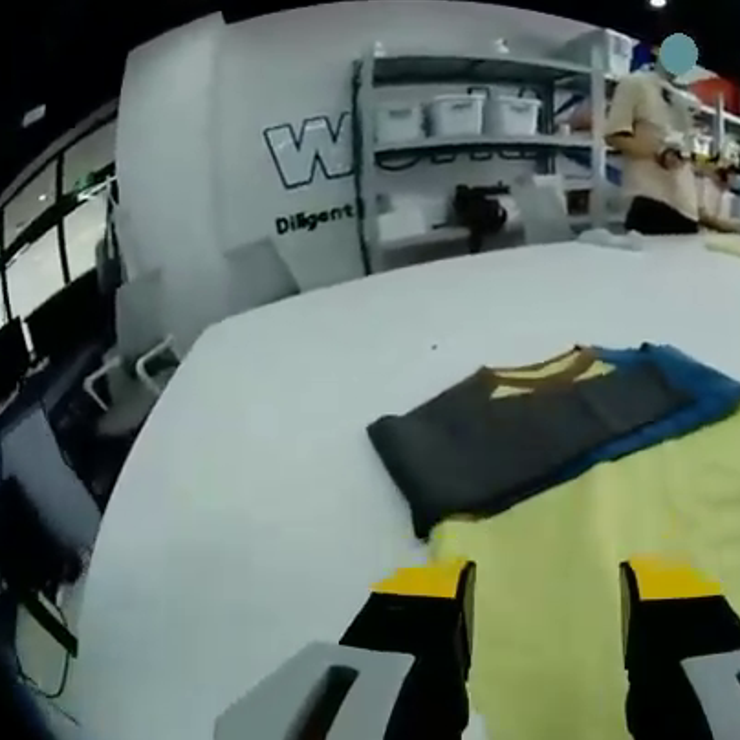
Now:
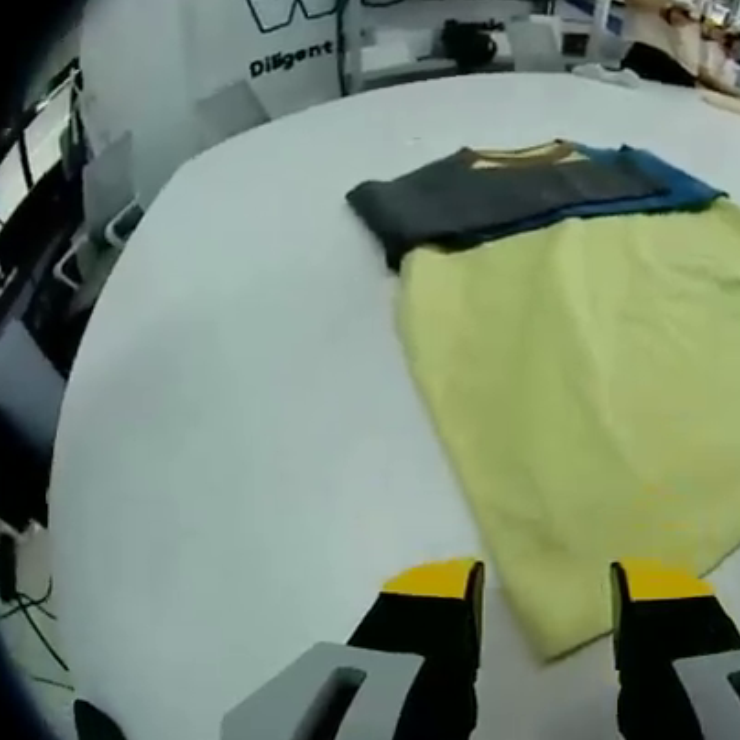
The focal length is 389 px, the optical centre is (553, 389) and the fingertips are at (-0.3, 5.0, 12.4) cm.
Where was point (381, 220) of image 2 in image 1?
[406, 477]
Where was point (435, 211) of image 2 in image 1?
[461, 468]
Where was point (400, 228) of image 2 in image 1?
[426, 491]
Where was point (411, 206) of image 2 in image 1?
[436, 459]
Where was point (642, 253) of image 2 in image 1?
[675, 493]
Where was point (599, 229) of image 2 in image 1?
[630, 471]
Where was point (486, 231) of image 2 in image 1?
[514, 493]
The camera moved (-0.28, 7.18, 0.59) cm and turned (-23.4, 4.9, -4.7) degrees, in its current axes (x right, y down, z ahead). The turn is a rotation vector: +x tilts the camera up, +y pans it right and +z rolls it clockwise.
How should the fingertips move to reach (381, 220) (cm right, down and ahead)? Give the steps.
Match in image 1: (406, 477)
Lens distortion: too large to triangulate
Depth by eye ≈ 24.9 cm
Right of the camera ≈ -12.7 cm
Down from the camera ≈ -12.6 cm
From the fingertips = (right, down, depth) - fingertips = (-12.7, -12.6, 24.9) - (-0.3, 5.0, 12.4) = (-12.4, -17.6, 12.5) cm
Between the fingers? no
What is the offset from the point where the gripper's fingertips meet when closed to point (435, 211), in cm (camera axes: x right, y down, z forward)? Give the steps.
Match in image 1: (461, 468)
Lens distortion: too large to triangulate
Depth by eye ≈ 26.6 cm
Right of the camera ≈ -9.1 cm
Down from the camera ≈ -13.7 cm
From the fingertips = (right, down, depth) - fingertips = (-9.1, -13.7, 26.6) - (-0.3, 5.0, 12.4) = (-8.8, -18.7, 14.2) cm
Between the fingers? no
